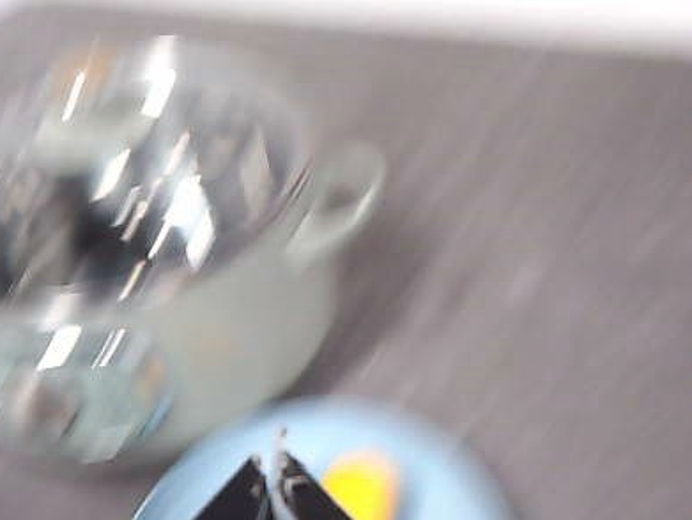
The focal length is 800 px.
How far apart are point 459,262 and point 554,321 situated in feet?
0.28

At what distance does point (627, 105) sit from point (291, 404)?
420 millimetres

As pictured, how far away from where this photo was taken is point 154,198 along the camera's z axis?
0.55 meters

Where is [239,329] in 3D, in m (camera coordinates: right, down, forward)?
(-0.057, 0.038, 0.426)

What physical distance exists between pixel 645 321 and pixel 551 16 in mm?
394

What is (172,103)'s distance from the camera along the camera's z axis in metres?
0.54

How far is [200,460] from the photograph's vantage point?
442mm

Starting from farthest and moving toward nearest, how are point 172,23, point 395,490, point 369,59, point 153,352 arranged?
point 172,23
point 369,59
point 395,490
point 153,352

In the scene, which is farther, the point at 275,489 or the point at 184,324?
the point at 184,324

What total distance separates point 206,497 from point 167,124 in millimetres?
252

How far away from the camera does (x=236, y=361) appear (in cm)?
43.4

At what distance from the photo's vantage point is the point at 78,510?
448 millimetres

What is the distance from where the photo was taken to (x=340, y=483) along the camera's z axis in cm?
40.3

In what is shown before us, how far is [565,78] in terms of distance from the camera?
0.77m

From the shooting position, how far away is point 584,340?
521 millimetres

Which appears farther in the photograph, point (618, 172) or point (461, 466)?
point (618, 172)

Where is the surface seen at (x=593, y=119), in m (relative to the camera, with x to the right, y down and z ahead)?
(0.209, -0.118, 0.715)

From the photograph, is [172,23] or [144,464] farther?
[172,23]

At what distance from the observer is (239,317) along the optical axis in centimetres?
42.2

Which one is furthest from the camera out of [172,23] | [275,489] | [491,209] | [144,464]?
[172,23]

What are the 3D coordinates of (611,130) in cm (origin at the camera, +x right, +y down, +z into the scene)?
(21.9, -10.7, 70.1)

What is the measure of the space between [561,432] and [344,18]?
0.59 metres
